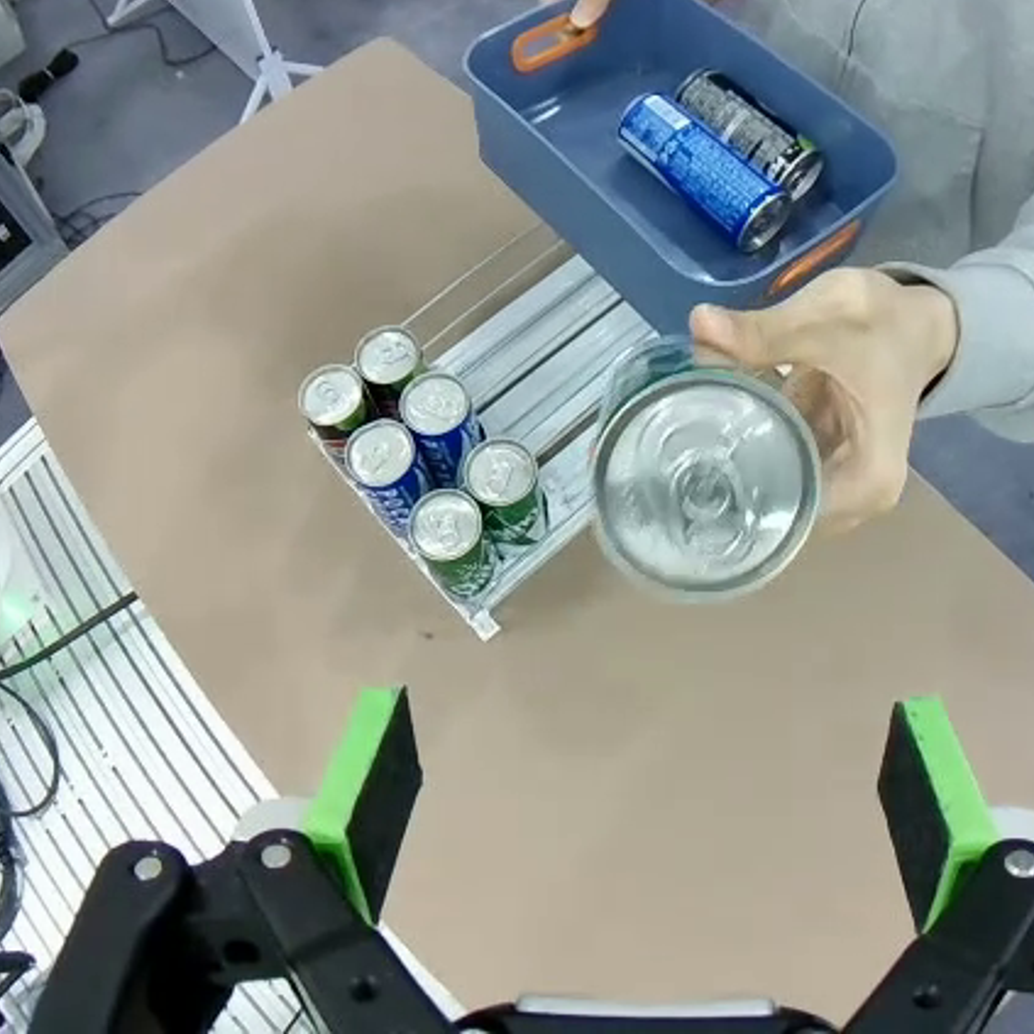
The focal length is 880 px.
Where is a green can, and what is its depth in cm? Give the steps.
Location: (497, 470)
Opposite edges: (476, 500), (538, 485)
Apparent size = √((538 - 476)² + (500 - 485)²) = 64 px
Real size ≈ 4.4 cm
Depth = focal length × real size / apparent size = 880 × 4.4 / 64 = 60.5 cm
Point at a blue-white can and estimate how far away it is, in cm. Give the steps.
Location: (675, 147)
Opposite edges: (679, 196), (725, 145)
Apparent size = √((725 - 679)² + (196 - 145)²) = 69 px
Real size ≈ 4.8 cm
Depth = focal length × real size / apparent size = 880 × 4.8 / 69 = 61.2 cm
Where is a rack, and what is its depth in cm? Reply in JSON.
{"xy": [534, 348], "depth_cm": 80.3}
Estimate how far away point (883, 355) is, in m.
0.320
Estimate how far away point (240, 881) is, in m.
0.092
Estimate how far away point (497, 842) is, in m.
0.648
